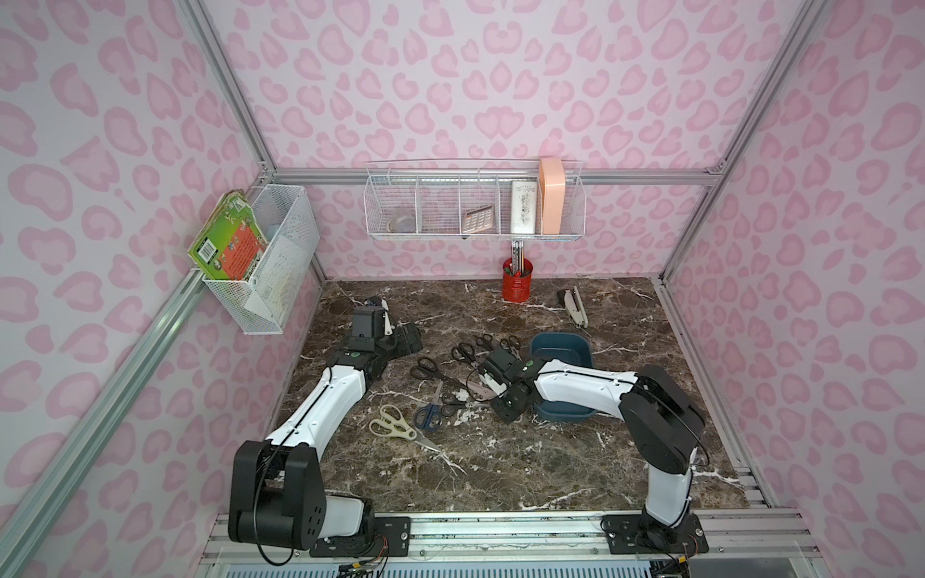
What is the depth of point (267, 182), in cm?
91.7
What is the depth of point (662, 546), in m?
0.652
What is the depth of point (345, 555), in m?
0.727
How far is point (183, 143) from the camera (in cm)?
70.0
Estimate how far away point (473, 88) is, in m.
0.836
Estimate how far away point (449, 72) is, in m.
0.811
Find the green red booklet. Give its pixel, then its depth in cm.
(230, 245), 73.3 cm
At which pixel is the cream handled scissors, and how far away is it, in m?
(392, 425), 0.902 m
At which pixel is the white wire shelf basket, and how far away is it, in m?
(509, 199), 0.955 m
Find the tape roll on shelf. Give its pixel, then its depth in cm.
(402, 223), 94.4 cm
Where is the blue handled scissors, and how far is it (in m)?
(429, 418), 0.911 m
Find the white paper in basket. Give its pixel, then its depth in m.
(274, 288), 0.840 m
